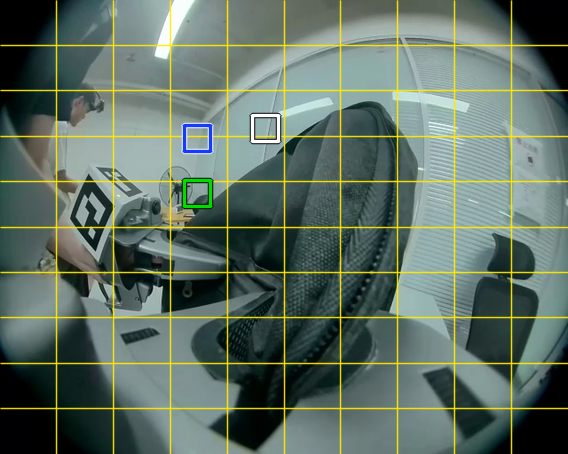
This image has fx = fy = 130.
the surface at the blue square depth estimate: 2.19 m
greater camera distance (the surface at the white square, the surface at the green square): the surface at the green square
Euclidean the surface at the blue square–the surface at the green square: 1.22 m
